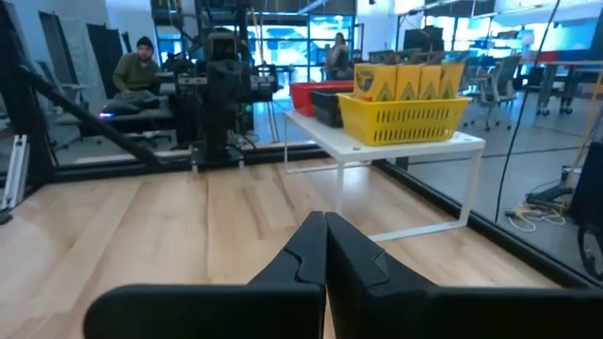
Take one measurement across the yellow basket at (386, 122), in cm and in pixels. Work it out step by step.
Physical span ≈ 15.9 cm
Edges: (342, 119), (458, 123)
Apparent span = √((458 − 342)² + (123 − 119)²) = 116 px
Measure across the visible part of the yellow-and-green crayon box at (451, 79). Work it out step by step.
Physical span ≈ 4.5 cm
Edges: (450, 98), (453, 63)
Apparent span = √((453 − 450)² + (98 − 63)²) = 35 px
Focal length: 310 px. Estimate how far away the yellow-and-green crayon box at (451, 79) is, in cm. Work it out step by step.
Depth = focal length × physical span ÷ apparent span = 310 × 4.5 ÷ 35 = 39.9 cm
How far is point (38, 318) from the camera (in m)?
0.309
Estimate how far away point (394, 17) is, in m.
4.099
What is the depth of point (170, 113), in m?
1.118
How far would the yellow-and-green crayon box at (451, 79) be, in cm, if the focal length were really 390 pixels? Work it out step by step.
Depth = focal length × physical span ÷ apparent span = 390 × 4.5 ÷ 35 = 50.1 cm
